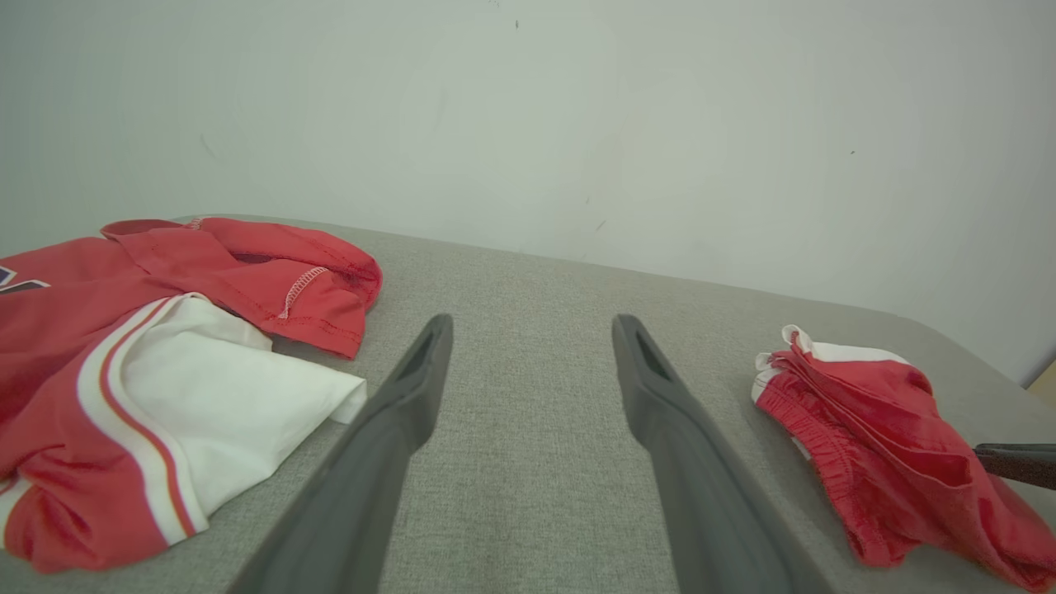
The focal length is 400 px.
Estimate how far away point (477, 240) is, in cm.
63.3
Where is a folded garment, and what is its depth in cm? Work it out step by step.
Position in the image: (874, 446)
Opposite edges: (842, 519), (953, 429)
Span in the image = sqrt((953 - 842)^2 + (519 - 429)^2) = 143 px
Physical span: about 7.5 cm
Distance from the camera = focal length * physical span / span in the image = 400 * 7.5 / 143 = 21.0 cm
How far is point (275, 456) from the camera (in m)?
0.184
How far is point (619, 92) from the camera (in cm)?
55.1
